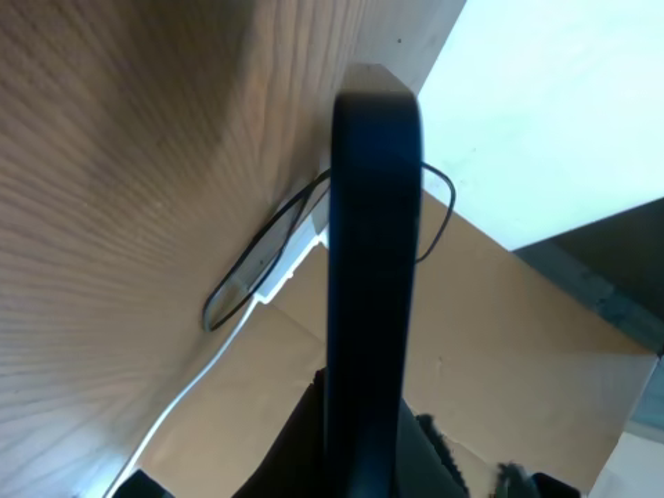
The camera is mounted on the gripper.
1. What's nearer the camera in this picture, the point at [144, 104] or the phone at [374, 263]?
phone at [374, 263]
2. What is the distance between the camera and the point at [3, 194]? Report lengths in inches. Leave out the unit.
4.3
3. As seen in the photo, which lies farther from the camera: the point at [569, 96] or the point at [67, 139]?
point at [569, 96]
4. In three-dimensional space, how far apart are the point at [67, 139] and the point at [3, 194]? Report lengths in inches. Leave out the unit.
0.8
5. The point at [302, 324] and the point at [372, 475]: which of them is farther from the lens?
point at [302, 324]
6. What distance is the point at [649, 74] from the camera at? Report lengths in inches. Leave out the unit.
17.1
